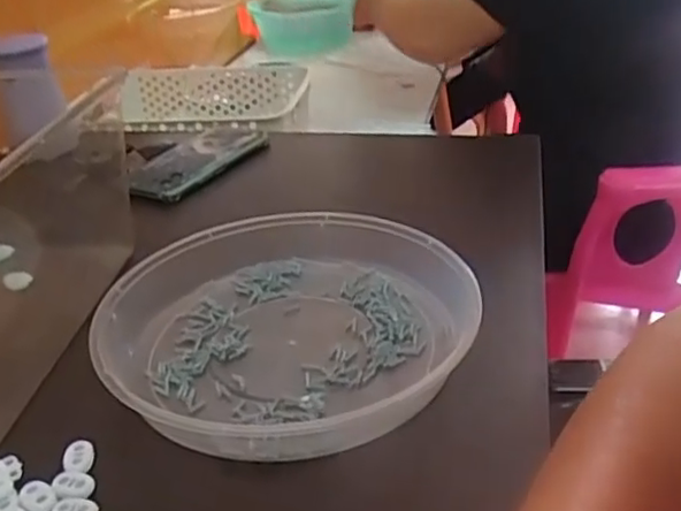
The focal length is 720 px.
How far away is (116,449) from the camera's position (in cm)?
39.9

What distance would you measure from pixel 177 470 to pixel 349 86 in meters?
1.091

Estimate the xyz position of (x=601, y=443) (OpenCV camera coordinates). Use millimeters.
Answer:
(101, 73, 281)

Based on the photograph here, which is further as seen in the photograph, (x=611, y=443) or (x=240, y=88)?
(x=240, y=88)

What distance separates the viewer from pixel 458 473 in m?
0.370

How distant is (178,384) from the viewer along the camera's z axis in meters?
0.445

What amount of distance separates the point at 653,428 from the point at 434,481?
0.124 m

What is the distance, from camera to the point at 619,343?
1.721 m

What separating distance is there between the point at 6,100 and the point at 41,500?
1.894ft

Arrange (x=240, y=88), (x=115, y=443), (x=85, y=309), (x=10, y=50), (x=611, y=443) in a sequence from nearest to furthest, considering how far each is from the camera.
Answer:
1. (x=611, y=443)
2. (x=115, y=443)
3. (x=85, y=309)
4. (x=10, y=50)
5. (x=240, y=88)

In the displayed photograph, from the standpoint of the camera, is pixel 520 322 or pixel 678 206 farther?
pixel 678 206

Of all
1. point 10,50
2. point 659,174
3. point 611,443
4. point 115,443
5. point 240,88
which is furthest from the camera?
point 240,88

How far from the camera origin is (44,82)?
80.3 cm

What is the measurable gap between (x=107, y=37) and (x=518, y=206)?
1296 millimetres

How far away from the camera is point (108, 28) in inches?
66.93

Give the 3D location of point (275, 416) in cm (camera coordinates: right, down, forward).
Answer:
(-3.7, 9.2, 41.4)

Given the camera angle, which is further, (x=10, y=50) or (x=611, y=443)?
(x=10, y=50)

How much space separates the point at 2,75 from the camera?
78.7cm

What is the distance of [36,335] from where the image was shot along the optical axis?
489 mm

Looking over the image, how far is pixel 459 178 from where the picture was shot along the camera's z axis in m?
0.788

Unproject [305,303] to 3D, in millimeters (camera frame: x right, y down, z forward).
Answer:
(-25, 34, 513)

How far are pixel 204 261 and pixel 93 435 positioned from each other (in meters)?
0.178

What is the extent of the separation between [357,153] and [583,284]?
0.473 metres
